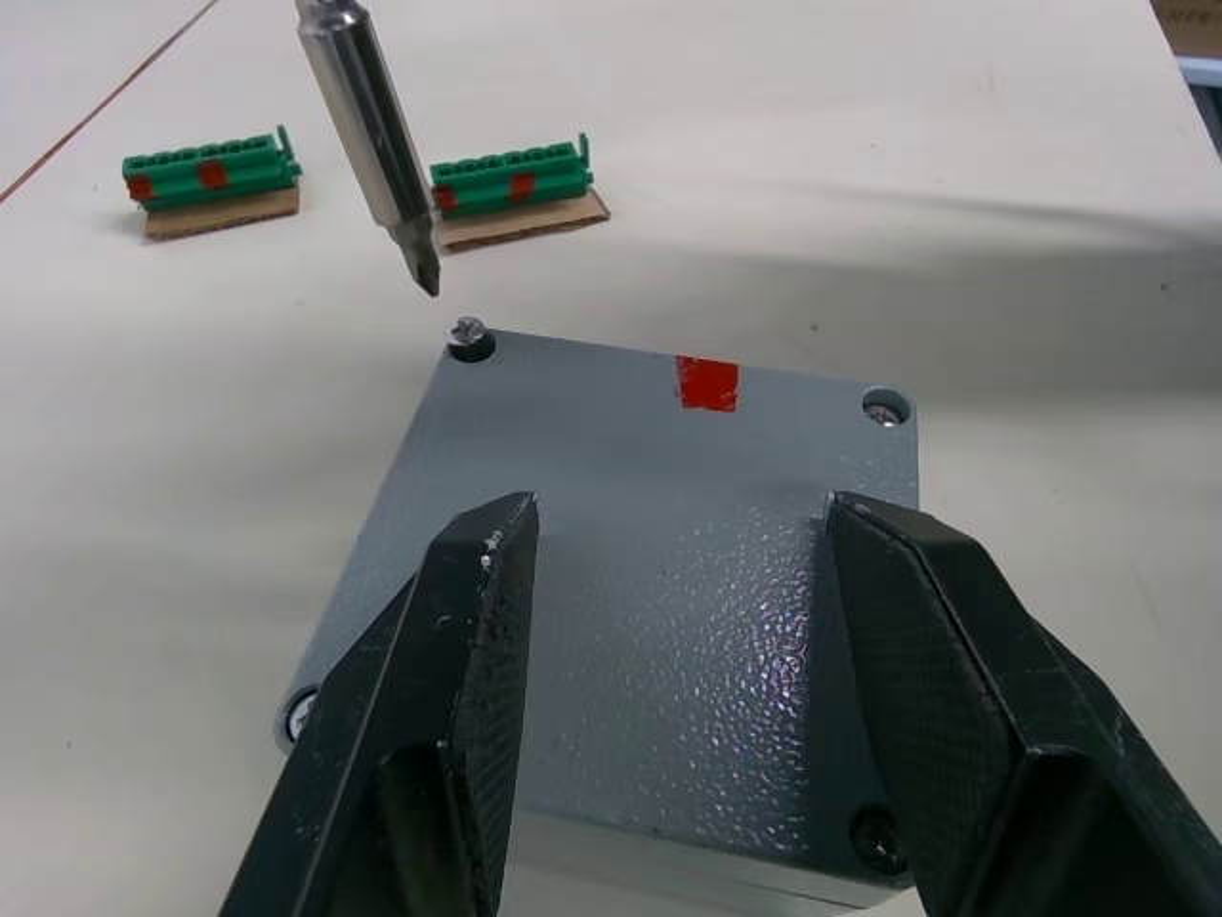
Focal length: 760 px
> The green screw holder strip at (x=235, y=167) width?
Looks like 1.6 cm.
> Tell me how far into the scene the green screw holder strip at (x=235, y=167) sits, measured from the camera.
The depth is 22.7 cm.
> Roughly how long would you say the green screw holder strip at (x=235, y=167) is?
Probably 4.8 cm.
